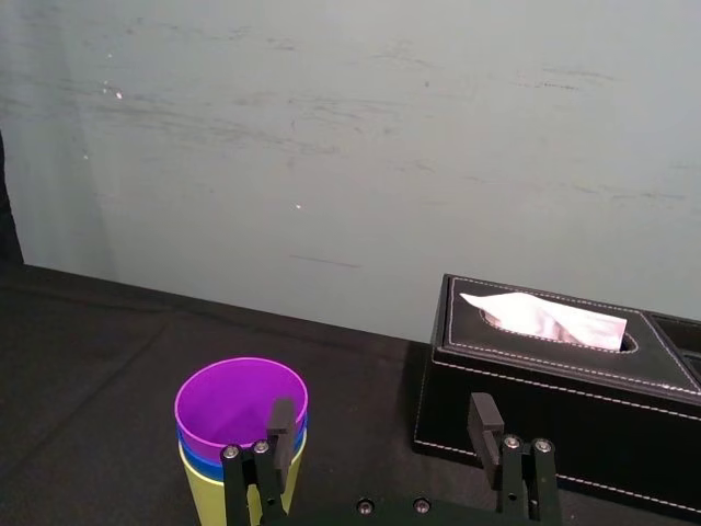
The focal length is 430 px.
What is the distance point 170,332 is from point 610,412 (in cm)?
38.4

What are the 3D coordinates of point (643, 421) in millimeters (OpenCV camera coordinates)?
(184, 97, 272)

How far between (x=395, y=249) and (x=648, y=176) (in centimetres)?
36.6

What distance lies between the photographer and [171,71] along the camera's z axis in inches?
26.29

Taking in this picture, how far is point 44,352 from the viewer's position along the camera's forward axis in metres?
0.39

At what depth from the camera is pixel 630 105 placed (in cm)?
55.1

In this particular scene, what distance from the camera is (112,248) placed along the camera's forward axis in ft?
2.73

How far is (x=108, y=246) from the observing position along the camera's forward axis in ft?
2.73

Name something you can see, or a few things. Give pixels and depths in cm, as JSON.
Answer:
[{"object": "purple cup", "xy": [239, 399], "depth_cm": 24.4}, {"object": "yellow-green cup", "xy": [202, 488], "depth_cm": 20.2}]

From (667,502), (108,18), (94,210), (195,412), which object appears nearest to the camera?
(195,412)

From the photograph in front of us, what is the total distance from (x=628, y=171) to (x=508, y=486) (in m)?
0.58

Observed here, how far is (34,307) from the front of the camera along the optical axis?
449mm

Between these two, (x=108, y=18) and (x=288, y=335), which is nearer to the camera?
(x=288, y=335)

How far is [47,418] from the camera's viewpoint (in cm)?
32.1

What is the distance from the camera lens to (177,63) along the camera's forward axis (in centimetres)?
66.0

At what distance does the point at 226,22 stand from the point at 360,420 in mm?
584

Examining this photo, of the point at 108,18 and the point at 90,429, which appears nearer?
the point at 90,429

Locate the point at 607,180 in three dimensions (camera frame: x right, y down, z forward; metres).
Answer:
(0.349, -0.124, 0.592)
